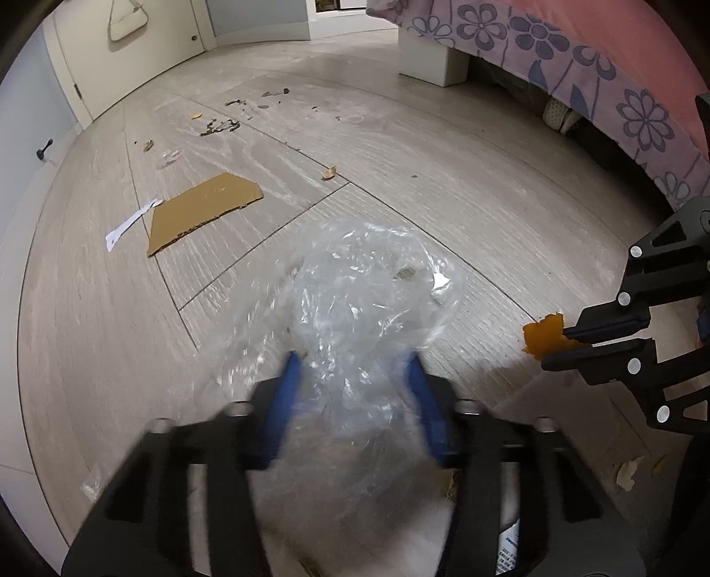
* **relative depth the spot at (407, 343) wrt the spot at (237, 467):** 96 mm
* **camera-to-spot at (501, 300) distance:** 155 mm
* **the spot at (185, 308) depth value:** 165 mm
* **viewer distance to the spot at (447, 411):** 75 mm
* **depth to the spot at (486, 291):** 158 mm
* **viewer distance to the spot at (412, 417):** 128 mm
